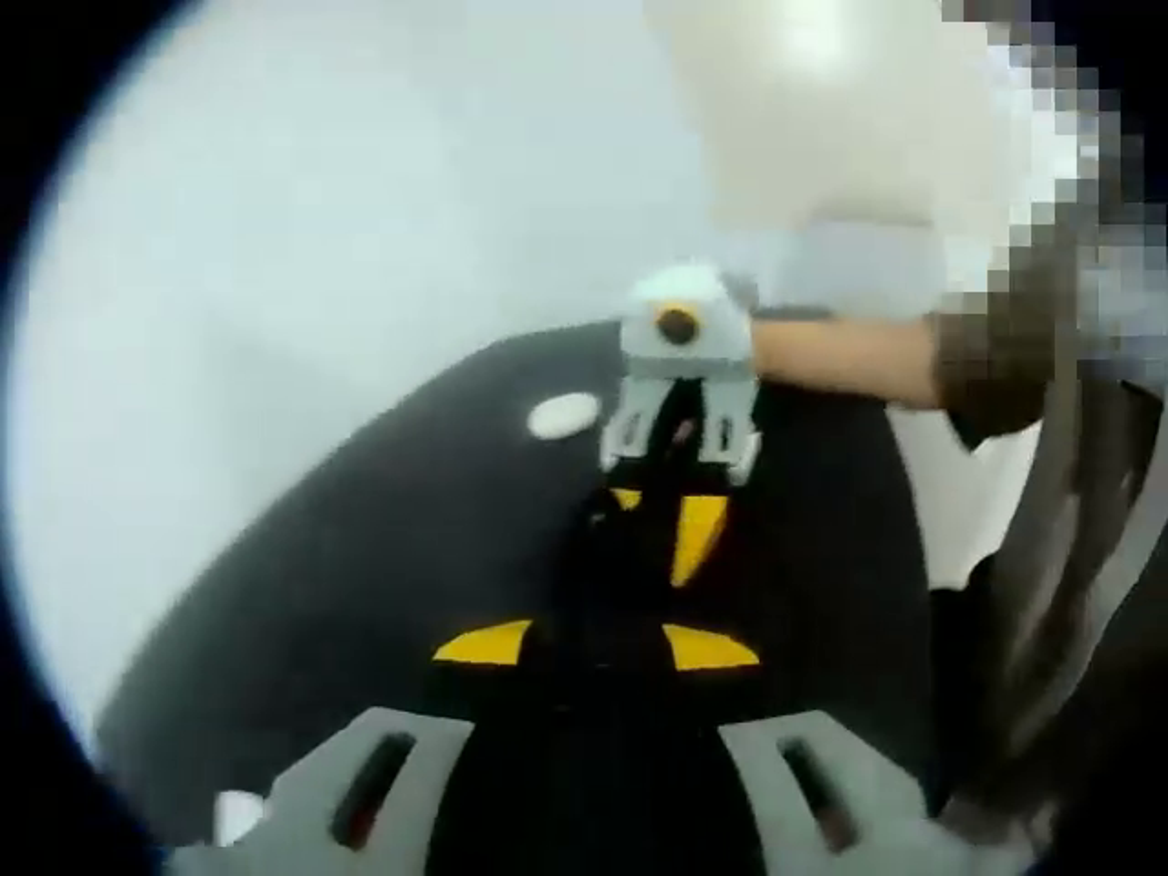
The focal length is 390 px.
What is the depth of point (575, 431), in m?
0.335
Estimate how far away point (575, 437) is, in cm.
33.9
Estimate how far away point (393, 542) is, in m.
0.266
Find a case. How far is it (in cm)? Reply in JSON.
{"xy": [563, 417], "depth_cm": 33.4}
